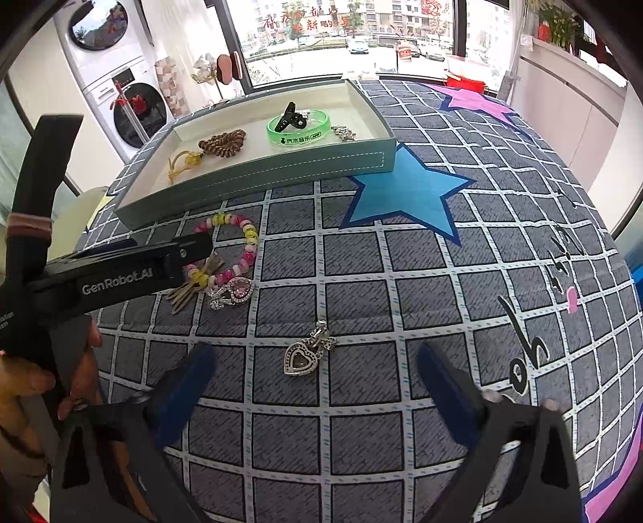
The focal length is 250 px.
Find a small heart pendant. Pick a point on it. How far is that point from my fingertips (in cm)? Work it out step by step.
Where the fingertips would meet: at (316, 342), depth ~ 12.9 cm
Small heart pendant: at (300, 360), depth ~ 12.9 cm
Forward = object depth - fingertip depth = 12.9 - 12.9 = 0.0 cm
Right of the fingertips ~ -0.9 cm
Down from the fingertips ~ 1.0 cm
Distance = sqrt(forward**2 + right**2 + down**2) = sqrt(0.0**2 + (-0.9)**2 + 1.0**2) = 1.3 cm
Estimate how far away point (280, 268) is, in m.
0.164
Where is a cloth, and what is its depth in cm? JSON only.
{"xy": [351, 440], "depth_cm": 10.5}
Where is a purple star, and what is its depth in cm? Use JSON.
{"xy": [458, 99], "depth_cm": 29.3}
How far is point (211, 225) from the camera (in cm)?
19.5
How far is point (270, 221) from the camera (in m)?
0.188
